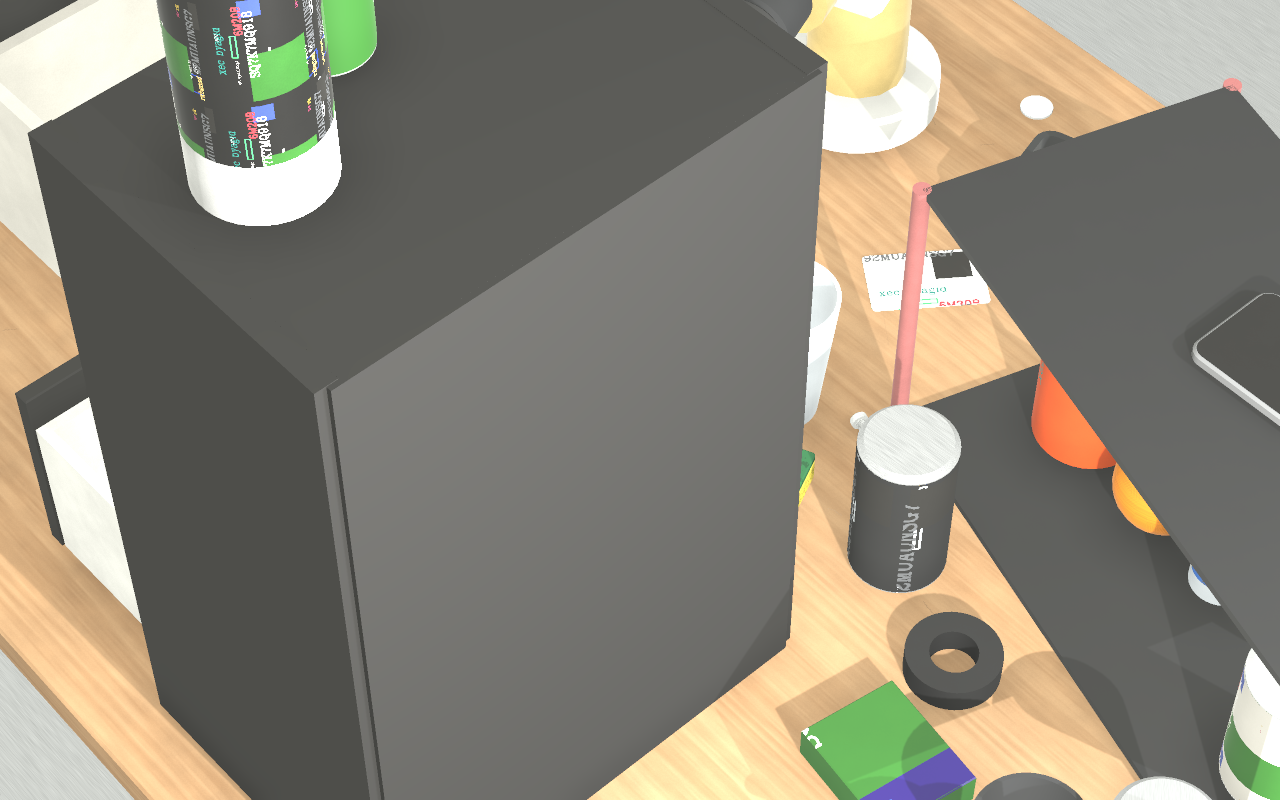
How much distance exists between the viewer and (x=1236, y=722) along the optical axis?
67.11 inches

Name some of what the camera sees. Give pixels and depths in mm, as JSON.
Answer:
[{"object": "card", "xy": [939, 280], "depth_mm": 2036}, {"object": "box", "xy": [885, 752], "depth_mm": 1745}]

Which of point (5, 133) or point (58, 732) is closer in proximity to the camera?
point (5, 133)

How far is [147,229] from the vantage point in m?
1.370

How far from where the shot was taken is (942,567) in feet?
6.091

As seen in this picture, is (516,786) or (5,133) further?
(516,786)

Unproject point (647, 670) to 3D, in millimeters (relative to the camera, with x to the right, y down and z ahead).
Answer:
(5, 164, 1706)

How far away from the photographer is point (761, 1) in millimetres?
1843

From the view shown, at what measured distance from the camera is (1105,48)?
3.470 metres

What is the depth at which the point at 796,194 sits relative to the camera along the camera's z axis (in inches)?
58.90

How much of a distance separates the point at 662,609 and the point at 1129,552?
37.0 cm

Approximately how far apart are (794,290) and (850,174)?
0.566 m

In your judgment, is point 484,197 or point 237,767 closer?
point 484,197

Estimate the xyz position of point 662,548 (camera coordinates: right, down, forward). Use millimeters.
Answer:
(13, 86, 1626)

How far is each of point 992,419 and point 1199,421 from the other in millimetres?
302

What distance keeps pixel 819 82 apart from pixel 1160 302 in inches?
14.44

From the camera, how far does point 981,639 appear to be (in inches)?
71.17

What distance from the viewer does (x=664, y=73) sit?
4.729ft
